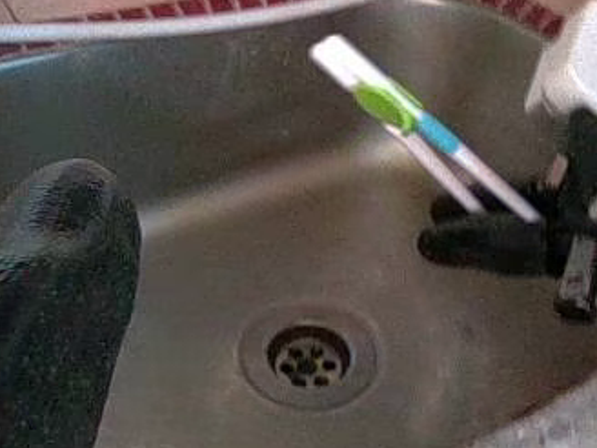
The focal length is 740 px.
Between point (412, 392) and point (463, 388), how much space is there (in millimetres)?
31

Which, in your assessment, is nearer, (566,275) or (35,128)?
(566,275)

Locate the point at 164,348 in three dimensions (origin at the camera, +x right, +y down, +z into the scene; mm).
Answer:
(-79, 74, 448)

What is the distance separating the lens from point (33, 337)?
0.229 feet

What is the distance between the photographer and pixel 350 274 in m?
0.503

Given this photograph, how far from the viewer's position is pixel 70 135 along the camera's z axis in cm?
44.5

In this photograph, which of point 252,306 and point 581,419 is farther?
point 252,306

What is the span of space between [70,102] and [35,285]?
38.4 cm

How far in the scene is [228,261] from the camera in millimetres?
503

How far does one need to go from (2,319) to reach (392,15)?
47.5 cm

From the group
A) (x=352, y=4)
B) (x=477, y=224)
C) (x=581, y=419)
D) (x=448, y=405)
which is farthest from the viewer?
(x=352, y=4)

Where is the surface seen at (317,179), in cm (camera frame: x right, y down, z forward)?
(1.5, -3.4, 55.8)

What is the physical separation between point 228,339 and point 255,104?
159 mm

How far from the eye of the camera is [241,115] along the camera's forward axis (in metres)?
0.504

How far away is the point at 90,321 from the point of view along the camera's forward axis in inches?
3.27

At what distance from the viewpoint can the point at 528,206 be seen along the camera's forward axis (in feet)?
0.858

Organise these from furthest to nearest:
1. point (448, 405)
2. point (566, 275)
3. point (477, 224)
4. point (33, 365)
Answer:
point (448, 405)
point (477, 224)
point (566, 275)
point (33, 365)

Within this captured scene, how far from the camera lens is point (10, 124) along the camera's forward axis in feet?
1.376

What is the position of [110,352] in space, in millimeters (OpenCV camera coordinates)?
(-22, 15, 90)

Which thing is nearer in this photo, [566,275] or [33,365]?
[33,365]

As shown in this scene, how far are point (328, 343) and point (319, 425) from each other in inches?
2.41

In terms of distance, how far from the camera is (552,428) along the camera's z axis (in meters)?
0.193

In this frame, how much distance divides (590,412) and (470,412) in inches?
9.31
